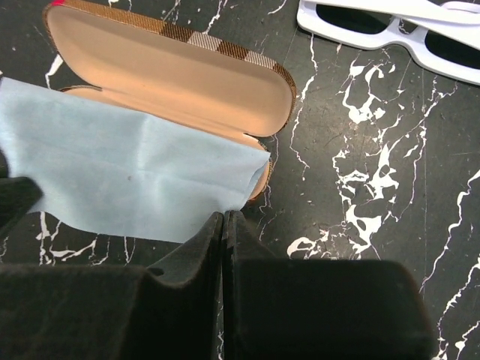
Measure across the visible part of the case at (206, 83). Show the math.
Actual size ≈ 16.0 cm
Edge pixels: (51, 38), (292, 108)
Size in the image = √((292 - 51)² + (108 - 38)²) = 251 px
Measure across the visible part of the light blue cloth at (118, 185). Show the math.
Actual size ≈ 6.7 cm
Edge pixels: (106, 233), (137, 111)
Size in the image = √((137 - 106)² + (233 - 111)²) = 126 px
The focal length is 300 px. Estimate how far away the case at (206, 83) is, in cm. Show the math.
Distance = focal length × actual size / size in the image = 300 × 16.0 / 251 = 19.1 cm
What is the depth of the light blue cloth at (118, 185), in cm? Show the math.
Distance = focal length × actual size / size in the image = 300 × 6.7 / 126 = 16.0 cm
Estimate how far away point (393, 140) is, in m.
0.210
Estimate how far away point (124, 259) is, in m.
0.243
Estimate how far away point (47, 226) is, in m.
0.245
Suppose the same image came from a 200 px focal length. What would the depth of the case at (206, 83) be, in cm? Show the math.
Distance = focal length × actual size / size in the image = 200 × 16.0 / 251 = 12.7 cm
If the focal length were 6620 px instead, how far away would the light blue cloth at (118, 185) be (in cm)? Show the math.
Distance = focal length × actual size / size in the image = 6620 × 6.7 / 126 = 352.0 cm
